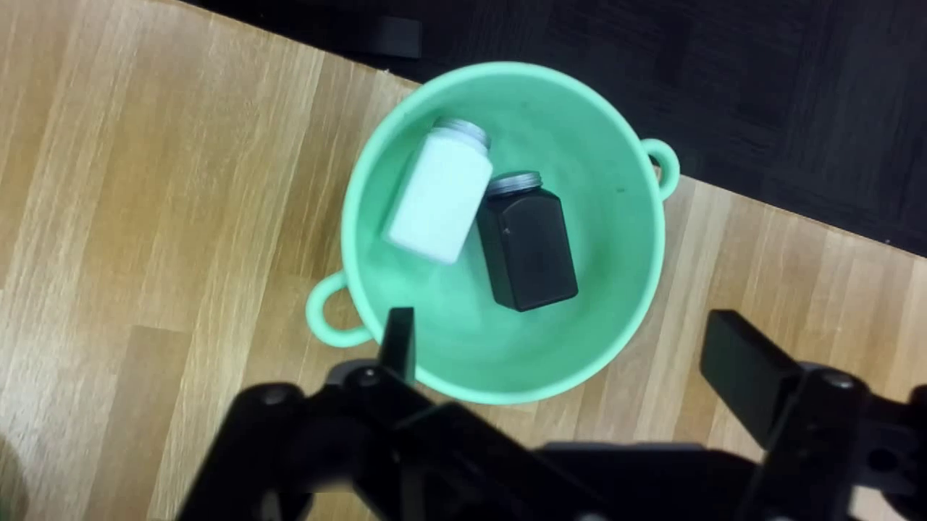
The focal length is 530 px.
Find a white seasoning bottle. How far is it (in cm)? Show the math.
Pixel: (452, 168)
Opposite edges: (418, 253), (470, 123)
Apparent size = √((470 − 418)² + (253 − 123)²) = 140 px
Actual size ≈ 7.1 cm
Depth = focal length × actual size ÷ apparent size = 530 × 7.1 ÷ 140 = 26.9 cm
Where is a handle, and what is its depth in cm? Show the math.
Pixel: (657, 149)
Opposite edges: (655, 139), (674, 190)
Apparent size = √((674 − 655)² + (190 − 139)²) = 54 px
Actual size ≈ 2.8 cm
Depth = focal length × actual size ÷ apparent size = 530 × 2.8 ÷ 54 = 27.5 cm
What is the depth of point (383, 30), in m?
1.011
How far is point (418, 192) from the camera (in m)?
0.249
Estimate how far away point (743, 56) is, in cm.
126.8
